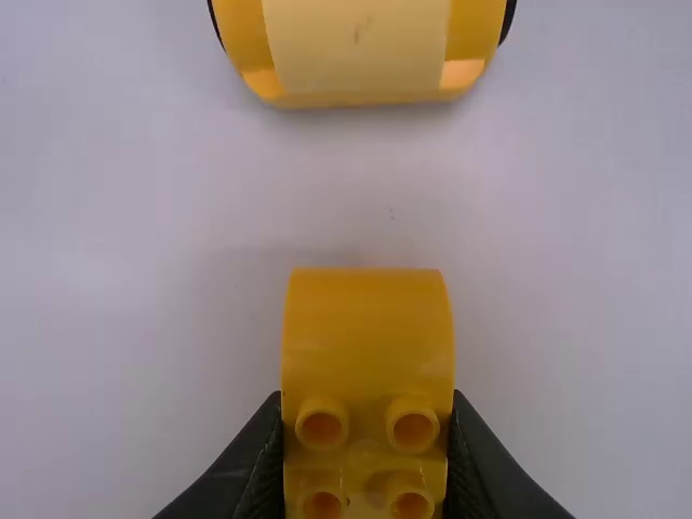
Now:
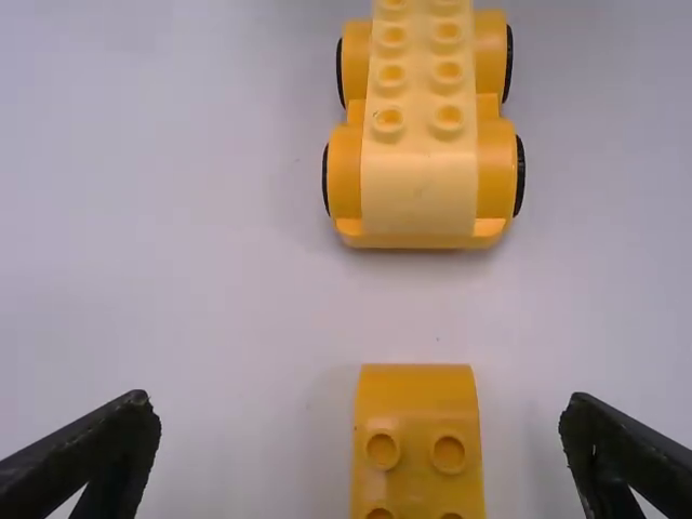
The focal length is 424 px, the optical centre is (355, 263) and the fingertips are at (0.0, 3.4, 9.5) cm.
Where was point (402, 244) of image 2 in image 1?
[341, 101]
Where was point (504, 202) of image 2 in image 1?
[486, 36]
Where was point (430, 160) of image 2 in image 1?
out of view
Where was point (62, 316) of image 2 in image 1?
out of view
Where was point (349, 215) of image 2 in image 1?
[259, 65]
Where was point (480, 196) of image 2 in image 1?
[453, 26]
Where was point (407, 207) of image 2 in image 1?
[339, 58]
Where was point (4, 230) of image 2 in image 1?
out of view
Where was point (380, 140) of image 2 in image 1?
out of view
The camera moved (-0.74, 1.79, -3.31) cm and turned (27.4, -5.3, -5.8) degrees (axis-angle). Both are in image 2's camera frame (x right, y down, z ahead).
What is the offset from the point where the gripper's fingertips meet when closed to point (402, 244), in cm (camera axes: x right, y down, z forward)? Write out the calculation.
Match in image 1: (341, 101)
Lens distortion: small
Corrected for the turn = (341, 101) rotated by (-27.4, 5.3, 5.8) degrees = (386, 312)
Disparity in y = 312 − 244 = 68 px
Pixels from centre = 312 − 263 = 49 px
Depth = (focal length × move down − pixels from centre × move ahead) ÷ disparity = (424 × 1.79 − 49 × (-3.31)) ÷ 68 = (758.96 − (-162.19)) ÷ 68 = 921.15 ÷ 68 = 13.5 cm
Right of the camera = (x − centre x) × depth ÷ focal length = (402 − 355) × 13.5 ÷ 424 = 1.5 cm
Down from the camera = (y − centre y) × depth ÷ focal length = (244 − 263) × 13.5 ÷ 424 = -0.6 cm
Offset = (right, down, depth) − fingertips = (1.5, -0.6, 13.5) − (0.0, 3.4, 9.5) = (1.5, -4.0, 4.0) cm
Between the fingers? no
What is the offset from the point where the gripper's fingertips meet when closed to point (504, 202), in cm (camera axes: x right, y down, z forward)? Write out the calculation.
Match in image 1: (486, 36)
Lens distortion: small
Corrected for the turn = (486, 36) rotated by (-27.4, 5.3, 5.8) degrees = (524, 268)
Disparity in y = 268 − 202 = 66 px
Pixels from centre = 268 − 263 = 5 px
Depth = (focal length × move down − pixels from centre × move ahead) ÷ disparity = (424 × 1.79 − 5 × (-3.31)) ÷ 66 = (758.96 − (-16.55)) ÷ 66 = 775.51 ÷ 66 = 11.8 cm
Right of the camera = (x − centre x) × depth ÷ focal length = (504 − 355) × 11.8 ÷ 424 = 4.1 cm
Down from the camera = (y − centre y) × depth ÷ focal length = (202 − 263) × 11.8 ÷ 424 = -1.7 cm
Offset = (right, down, depth) − fingertips = (4.1, -1.7, 11.8) − (0.0, 3.4, 9.5) = (4.1, -5.1, 2.3) cm
Between the fingers? no
